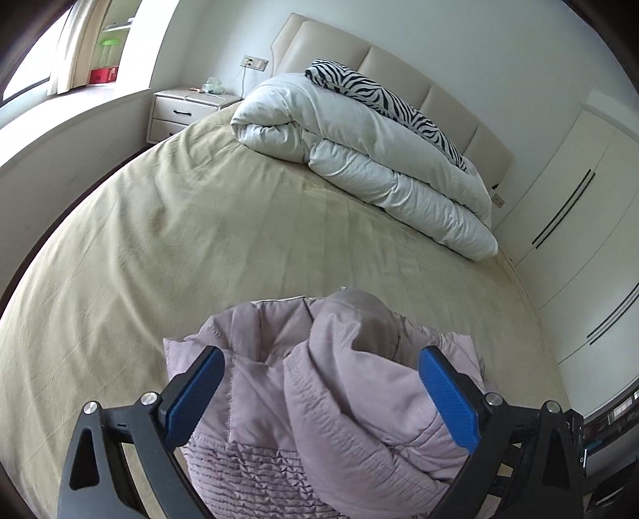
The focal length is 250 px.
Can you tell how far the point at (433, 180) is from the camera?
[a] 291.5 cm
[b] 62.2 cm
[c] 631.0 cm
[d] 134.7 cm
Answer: b
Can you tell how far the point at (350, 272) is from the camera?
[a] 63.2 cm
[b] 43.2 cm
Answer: b
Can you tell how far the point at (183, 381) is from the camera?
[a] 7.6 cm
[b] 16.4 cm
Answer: a
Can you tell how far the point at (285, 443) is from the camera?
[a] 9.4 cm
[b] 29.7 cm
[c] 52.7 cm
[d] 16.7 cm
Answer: d
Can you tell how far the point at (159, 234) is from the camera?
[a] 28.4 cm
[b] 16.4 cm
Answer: a
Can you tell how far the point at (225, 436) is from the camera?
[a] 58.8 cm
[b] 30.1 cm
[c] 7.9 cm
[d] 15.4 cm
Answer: d
